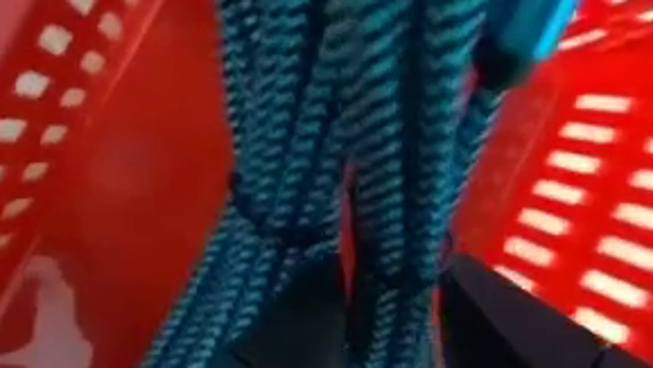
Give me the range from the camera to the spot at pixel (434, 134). 8.3 cm
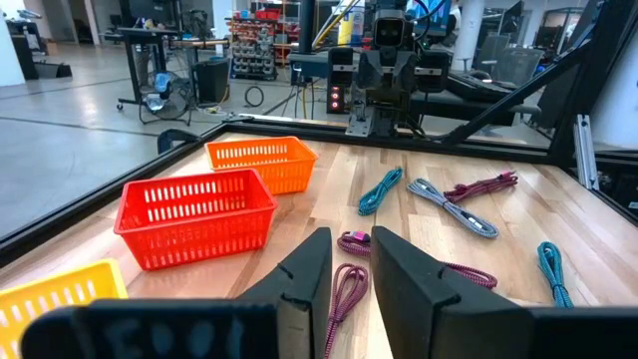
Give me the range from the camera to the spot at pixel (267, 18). 428.9 cm
